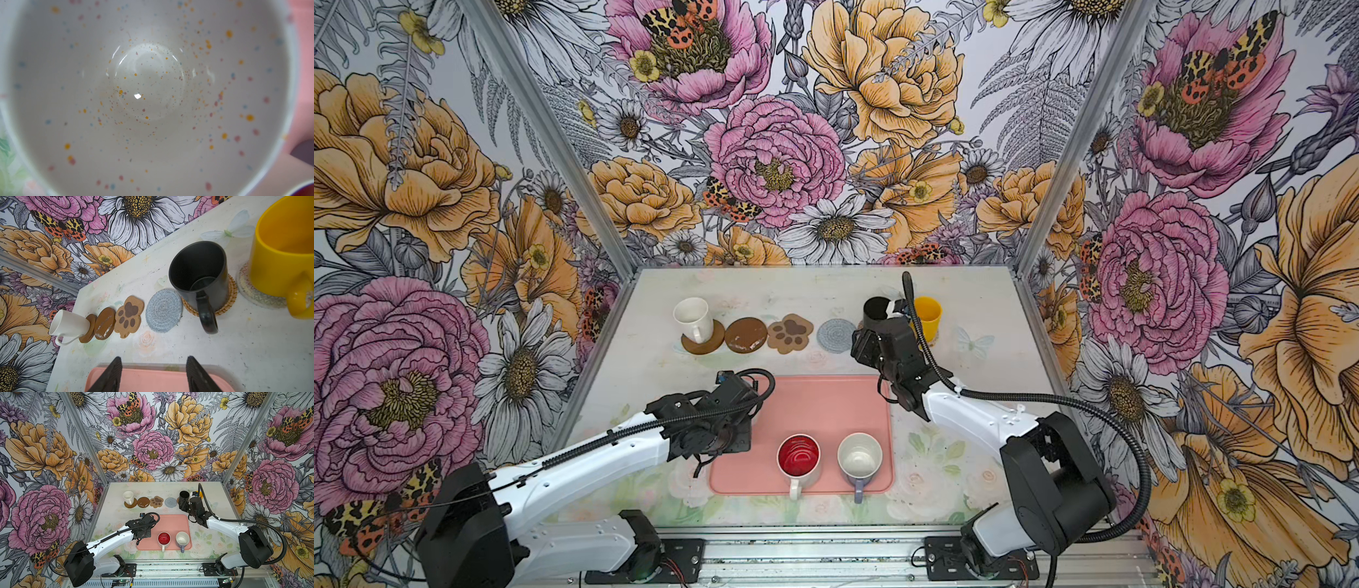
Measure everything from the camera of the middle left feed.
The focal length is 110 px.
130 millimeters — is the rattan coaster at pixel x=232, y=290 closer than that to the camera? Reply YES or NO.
NO

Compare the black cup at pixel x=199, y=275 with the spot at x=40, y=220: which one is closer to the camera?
the black cup at pixel x=199, y=275

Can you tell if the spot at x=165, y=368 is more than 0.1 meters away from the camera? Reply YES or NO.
YES

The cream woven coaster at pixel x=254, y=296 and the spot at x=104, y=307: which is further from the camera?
the spot at x=104, y=307

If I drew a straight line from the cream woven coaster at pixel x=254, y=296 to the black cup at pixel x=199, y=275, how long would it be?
around 9.7 centimeters

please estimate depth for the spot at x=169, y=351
around 23.9 centimeters

